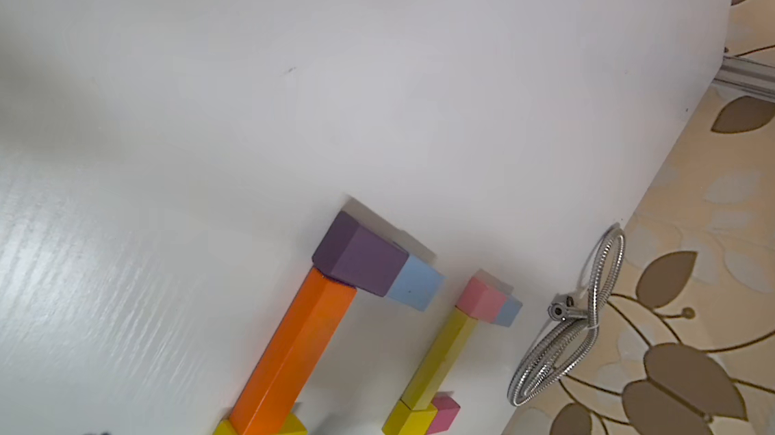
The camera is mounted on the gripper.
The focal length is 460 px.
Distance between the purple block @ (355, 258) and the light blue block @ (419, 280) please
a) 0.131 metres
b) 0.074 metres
b
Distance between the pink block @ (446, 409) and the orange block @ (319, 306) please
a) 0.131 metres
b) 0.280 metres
b
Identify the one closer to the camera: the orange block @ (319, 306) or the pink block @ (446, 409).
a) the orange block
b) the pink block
a
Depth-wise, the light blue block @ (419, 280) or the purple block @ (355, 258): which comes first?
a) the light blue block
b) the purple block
b
